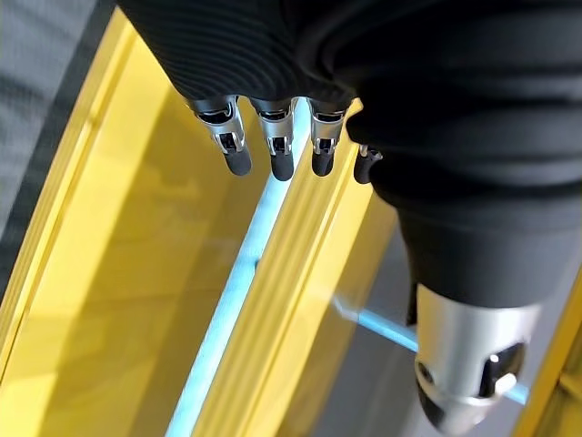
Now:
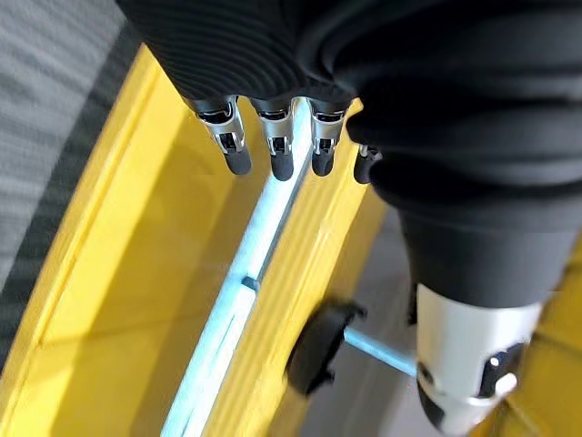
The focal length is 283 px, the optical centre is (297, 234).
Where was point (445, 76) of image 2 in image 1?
on the gripper
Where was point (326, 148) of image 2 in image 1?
on the gripper
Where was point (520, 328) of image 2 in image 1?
on the gripper
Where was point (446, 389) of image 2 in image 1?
on the gripper
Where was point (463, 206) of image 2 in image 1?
on the gripper
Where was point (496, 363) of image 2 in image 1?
on the gripper
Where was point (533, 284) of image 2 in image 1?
on the gripper
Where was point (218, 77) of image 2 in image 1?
on the gripper
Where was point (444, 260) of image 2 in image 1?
on the gripper
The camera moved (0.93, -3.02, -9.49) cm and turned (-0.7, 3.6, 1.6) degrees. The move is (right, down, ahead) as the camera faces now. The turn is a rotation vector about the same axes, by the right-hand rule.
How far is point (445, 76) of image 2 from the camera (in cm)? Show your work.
Same point in image 1: it moves with the camera, so can't triangulate
Estimated depth ~ 4.8 cm
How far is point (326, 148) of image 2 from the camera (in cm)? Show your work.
Same point in image 1: it moves with the camera, so can't triangulate
Estimated depth ~ 17.2 cm
